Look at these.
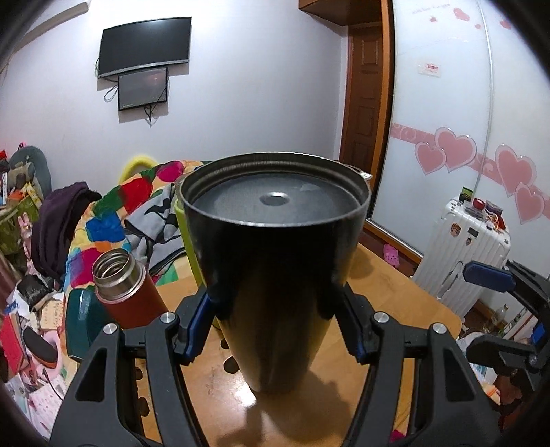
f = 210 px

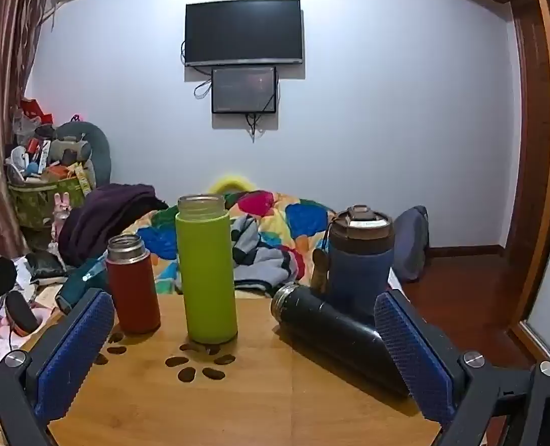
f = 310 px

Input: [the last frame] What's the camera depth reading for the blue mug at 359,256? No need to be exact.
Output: 13 inches
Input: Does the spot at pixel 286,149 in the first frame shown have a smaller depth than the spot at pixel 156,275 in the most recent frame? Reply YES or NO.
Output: NO
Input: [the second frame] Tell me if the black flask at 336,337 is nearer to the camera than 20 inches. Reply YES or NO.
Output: YES
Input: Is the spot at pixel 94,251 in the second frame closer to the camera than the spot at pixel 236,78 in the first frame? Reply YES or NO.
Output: YES
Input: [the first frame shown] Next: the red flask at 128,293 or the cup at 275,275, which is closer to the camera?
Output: The cup
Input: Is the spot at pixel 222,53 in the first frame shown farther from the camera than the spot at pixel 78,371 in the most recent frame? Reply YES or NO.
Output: YES
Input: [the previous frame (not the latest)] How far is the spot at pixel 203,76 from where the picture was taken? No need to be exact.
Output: 53 inches
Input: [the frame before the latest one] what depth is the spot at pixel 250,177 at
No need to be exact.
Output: 4 inches
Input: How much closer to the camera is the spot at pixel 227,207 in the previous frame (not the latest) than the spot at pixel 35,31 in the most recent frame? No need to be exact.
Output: 57 inches
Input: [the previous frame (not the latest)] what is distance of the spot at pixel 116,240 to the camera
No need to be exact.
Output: 22 inches
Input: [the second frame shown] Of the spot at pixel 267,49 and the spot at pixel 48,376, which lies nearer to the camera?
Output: The spot at pixel 48,376
